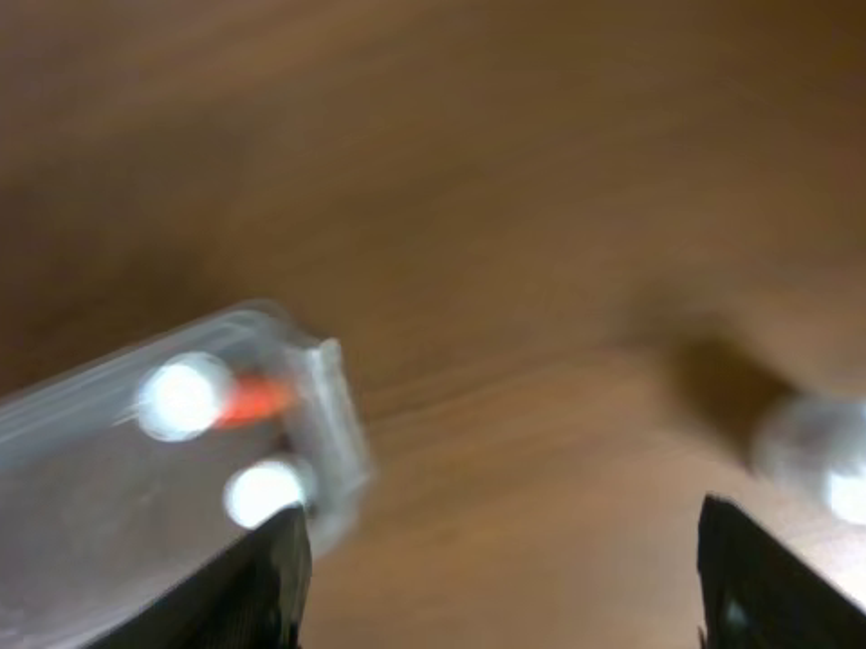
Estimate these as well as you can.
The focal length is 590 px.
| approach-axis distance from the jaw tips to the container at x=71, y=494 (m) | 0.24 |
| the container at x=71, y=494 left or right of hand | left |
